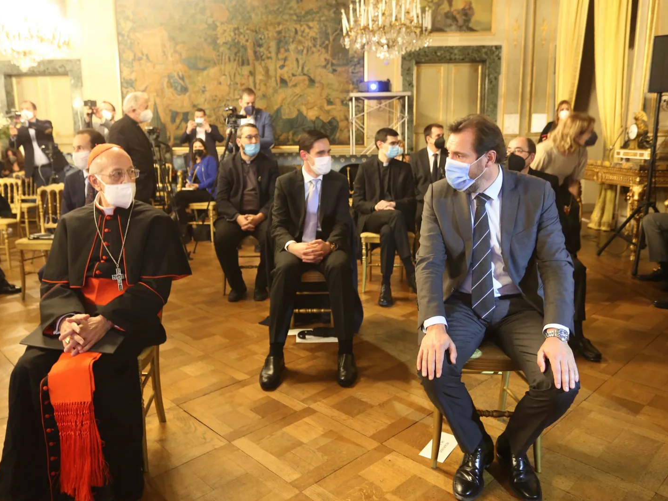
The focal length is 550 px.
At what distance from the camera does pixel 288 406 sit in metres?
2.73

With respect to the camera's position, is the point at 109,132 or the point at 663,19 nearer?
the point at 109,132

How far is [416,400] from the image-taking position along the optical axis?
9.12ft

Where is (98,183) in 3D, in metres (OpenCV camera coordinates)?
(-0.96, -0.27, 2.21)

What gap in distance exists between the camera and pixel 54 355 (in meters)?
1.97

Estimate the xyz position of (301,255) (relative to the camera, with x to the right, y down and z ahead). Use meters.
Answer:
(-0.19, 0.03, 3.18)

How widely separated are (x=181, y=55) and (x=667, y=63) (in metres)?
7.07

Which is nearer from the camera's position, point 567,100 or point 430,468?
point 430,468

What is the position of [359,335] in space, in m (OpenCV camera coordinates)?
(0.17, 0.57, 3.70)

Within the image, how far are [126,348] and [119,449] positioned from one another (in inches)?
14.2

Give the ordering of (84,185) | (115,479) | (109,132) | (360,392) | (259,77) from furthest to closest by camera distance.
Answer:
(259,77), (109,132), (84,185), (360,392), (115,479)

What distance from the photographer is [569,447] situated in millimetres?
2365

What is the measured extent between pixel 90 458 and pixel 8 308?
3.06 meters

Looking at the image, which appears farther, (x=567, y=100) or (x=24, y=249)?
(x=567, y=100)

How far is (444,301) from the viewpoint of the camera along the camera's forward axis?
2249 mm

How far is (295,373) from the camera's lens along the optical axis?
312 centimetres

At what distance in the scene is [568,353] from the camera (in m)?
1.90

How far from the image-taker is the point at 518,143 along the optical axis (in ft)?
12.2

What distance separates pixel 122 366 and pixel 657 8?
6.84 meters

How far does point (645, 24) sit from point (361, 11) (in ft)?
11.3

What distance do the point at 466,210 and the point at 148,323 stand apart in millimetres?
1336

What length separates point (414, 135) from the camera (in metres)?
9.66

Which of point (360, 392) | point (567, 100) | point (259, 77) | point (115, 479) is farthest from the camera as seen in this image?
point (259, 77)
